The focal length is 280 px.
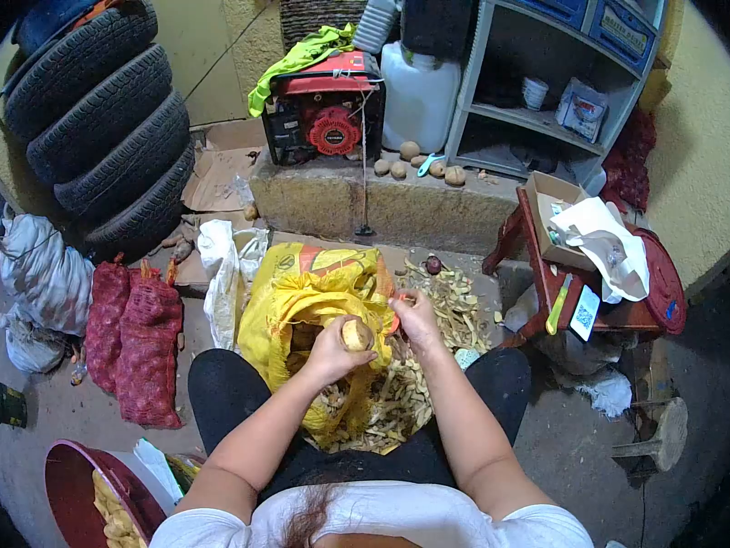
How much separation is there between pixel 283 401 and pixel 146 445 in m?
0.53

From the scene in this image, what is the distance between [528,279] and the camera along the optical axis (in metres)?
1.07

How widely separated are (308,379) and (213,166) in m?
1.22

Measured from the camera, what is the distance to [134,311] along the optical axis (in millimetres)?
735

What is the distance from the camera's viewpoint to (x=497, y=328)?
950mm

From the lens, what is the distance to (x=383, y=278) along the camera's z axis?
827mm

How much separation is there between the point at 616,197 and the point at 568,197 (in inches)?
16.80

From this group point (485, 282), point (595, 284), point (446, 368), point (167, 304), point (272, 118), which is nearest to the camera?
point (446, 368)

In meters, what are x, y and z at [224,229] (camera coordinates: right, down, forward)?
(-0.410, -0.132, 0.742)

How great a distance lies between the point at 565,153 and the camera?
2.716ft

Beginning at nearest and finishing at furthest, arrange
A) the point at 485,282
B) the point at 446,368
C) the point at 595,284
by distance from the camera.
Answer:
the point at 446,368 < the point at 595,284 < the point at 485,282

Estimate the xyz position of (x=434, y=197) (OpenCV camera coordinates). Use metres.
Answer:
(0.227, -0.250, 0.876)

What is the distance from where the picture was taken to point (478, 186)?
2.792 feet

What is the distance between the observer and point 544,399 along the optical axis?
2.621 ft

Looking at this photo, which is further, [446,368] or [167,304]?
[167,304]

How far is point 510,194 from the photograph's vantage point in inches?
32.55

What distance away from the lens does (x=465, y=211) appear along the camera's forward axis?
908mm

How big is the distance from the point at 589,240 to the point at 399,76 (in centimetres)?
68.6

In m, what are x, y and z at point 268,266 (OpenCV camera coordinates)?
(-0.310, -0.024, 0.868)

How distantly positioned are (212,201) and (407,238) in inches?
32.40

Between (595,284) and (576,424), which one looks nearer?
(595,284)

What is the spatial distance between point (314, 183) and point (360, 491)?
0.85 meters

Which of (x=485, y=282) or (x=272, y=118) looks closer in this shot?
(x=272, y=118)
